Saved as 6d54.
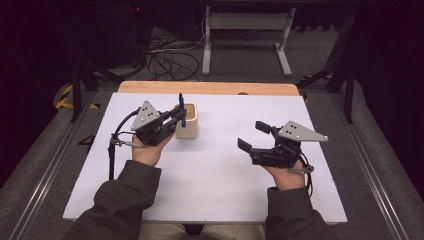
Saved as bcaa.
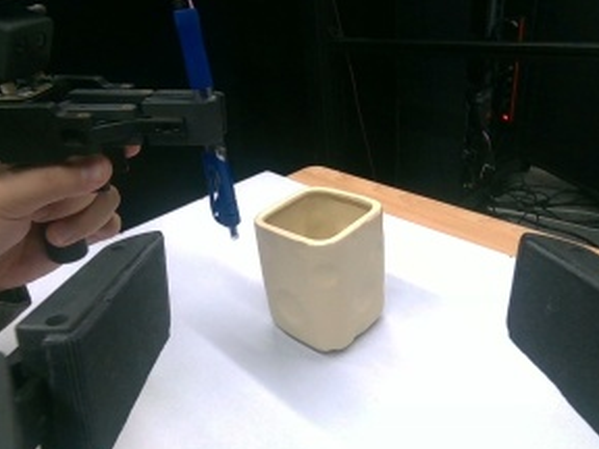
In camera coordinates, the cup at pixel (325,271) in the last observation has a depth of thirty-two centimetres.
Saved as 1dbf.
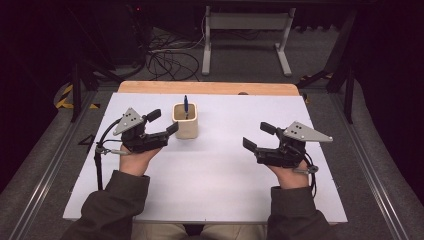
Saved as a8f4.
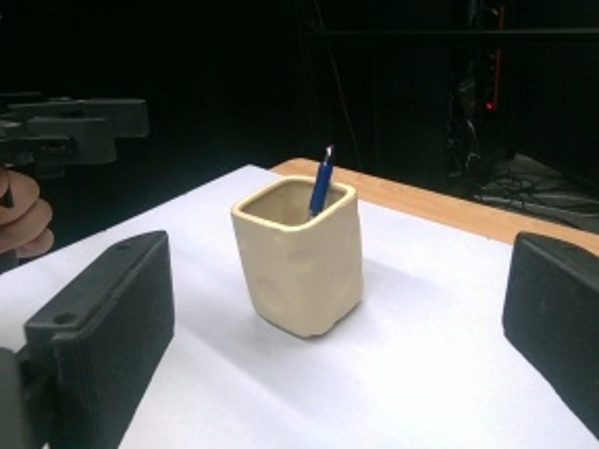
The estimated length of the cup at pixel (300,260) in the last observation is fourteen centimetres.
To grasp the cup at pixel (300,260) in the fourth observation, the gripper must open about ten centimetres.
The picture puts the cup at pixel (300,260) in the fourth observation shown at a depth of thirty-three centimetres.
